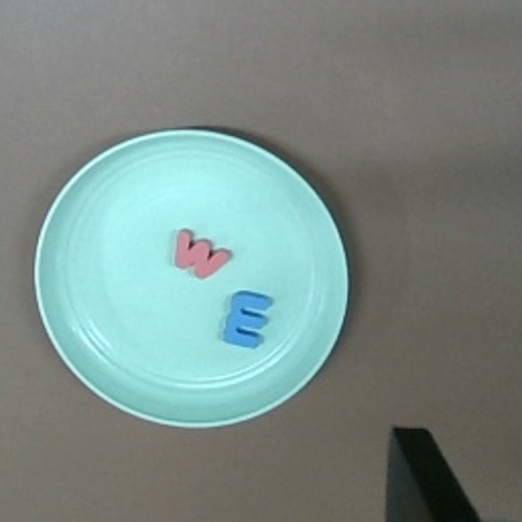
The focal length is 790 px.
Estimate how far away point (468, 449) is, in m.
0.54
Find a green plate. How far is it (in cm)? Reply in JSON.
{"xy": [193, 342], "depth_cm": 53.1}
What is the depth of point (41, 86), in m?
0.51
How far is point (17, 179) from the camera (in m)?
0.52
